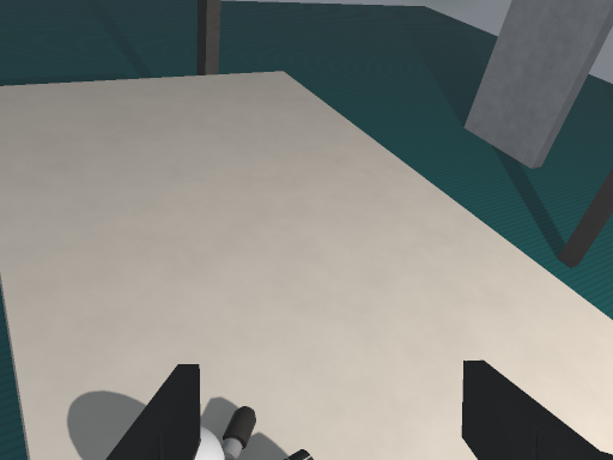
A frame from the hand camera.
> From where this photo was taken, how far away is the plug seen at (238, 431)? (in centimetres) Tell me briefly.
In this image, the depth of the plug seen at (238, 431) is roughly 41.8 cm.
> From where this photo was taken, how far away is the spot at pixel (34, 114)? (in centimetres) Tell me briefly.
In this image, the depth of the spot at pixel (34, 114) is roughly 86.0 cm.
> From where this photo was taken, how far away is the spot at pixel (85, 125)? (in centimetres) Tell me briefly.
In this image, the depth of the spot at pixel (85, 125) is roughly 85.7 cm.
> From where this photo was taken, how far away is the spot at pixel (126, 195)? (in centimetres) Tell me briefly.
In this image, the depth of the spot at pixel (126, 195) is roughly 70.6 cm.
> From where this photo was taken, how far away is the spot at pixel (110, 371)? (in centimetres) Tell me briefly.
In this image, the depth of the spot at pixel (110, 371) is roughly 47.1 cm.
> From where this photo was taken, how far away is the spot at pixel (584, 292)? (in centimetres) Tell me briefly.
In this image, the depth of the spot at pixel (584, 292) is roughly 176.3 cm.
